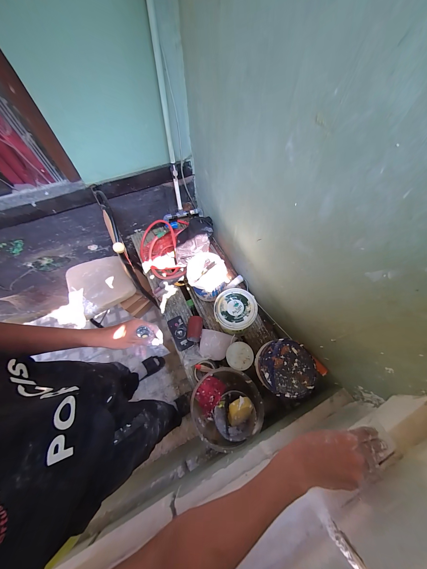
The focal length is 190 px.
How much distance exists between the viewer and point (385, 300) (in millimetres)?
384

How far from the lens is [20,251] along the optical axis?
1.022m

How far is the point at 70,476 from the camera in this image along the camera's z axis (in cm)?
25.9

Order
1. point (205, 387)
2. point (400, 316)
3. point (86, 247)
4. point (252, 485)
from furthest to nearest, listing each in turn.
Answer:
1. point (86, 247)
2. point (205, 387)
3. point (400, 316)
4. point (252, 485)

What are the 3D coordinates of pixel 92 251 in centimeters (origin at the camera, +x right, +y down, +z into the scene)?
(-76.8, -20.9, 123.4)

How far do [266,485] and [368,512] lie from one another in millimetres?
143

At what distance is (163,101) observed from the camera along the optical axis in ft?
2.575

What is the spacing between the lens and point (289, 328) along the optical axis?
0.820 metres

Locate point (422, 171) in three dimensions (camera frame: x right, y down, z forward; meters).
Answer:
(0.281, -0.152, 0.261)

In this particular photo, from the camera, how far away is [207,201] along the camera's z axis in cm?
107.2

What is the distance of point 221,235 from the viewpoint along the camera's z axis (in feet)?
3.525

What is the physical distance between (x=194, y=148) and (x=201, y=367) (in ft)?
3.516

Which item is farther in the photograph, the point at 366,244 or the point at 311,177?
the point at 311,177

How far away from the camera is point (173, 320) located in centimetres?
100.2

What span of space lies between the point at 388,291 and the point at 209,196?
35.33 inches

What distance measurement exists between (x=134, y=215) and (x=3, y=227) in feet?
1.901

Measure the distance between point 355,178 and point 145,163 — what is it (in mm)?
910

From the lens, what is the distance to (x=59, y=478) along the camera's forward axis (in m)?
0.246

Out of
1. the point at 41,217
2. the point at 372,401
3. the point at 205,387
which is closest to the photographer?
the point at 372,401

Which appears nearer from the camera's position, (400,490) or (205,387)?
(400,490)

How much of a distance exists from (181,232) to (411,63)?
1.066 m

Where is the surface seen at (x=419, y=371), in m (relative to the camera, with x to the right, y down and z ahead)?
(0.399, 0.169, 0.376)

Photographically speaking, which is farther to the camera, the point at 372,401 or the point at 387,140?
the point at 372,401
